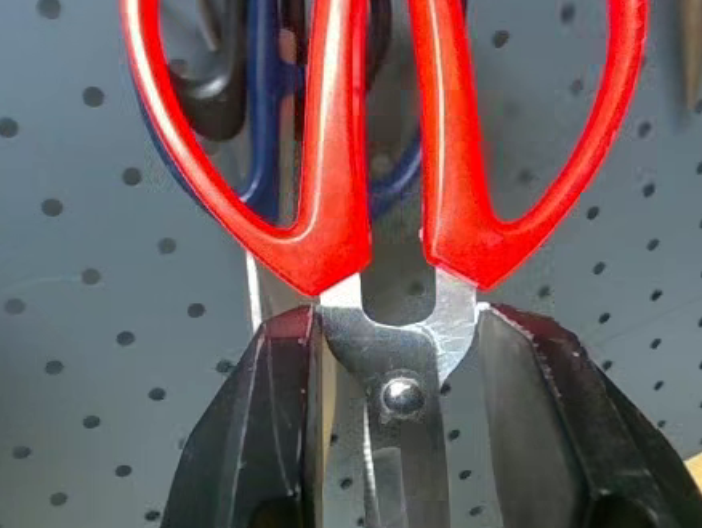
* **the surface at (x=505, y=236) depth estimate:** 10 cm
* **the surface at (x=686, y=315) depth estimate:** 27 cm
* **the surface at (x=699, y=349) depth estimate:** 28 cm
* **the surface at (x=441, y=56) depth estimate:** 9 cm
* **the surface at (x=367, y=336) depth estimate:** 10 cm
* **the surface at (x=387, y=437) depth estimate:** 10 cm
